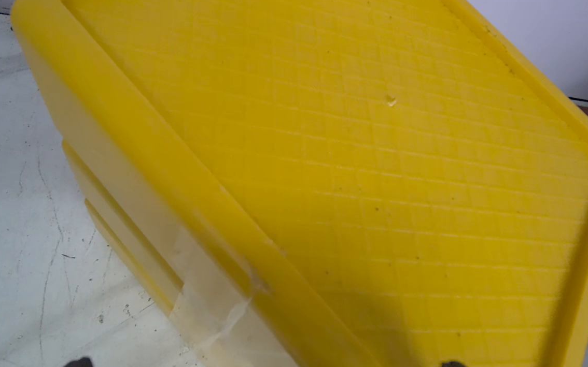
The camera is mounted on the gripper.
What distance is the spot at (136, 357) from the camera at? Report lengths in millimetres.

264

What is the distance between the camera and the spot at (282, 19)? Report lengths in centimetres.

14.1

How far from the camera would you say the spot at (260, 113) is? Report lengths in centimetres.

11.9

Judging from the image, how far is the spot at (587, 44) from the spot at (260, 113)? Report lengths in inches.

23.7

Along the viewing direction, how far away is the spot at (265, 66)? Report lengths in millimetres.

128

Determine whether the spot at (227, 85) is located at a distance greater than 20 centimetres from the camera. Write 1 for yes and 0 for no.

0

